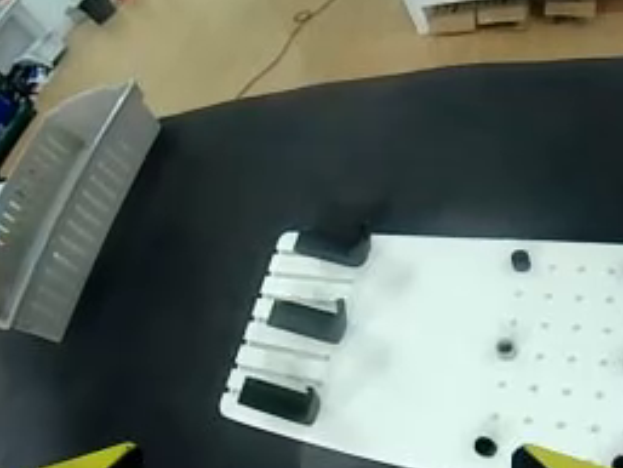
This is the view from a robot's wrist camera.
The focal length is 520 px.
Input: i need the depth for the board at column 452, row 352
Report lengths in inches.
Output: It's roughly 12.0in from the lens.
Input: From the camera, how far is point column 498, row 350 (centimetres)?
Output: 28.2cm, roughly.
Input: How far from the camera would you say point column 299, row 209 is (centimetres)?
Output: About 44.5cm.
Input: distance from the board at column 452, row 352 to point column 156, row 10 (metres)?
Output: Roughly 3.571m.
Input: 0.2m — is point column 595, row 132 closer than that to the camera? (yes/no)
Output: no
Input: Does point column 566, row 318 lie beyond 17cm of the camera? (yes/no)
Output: yes
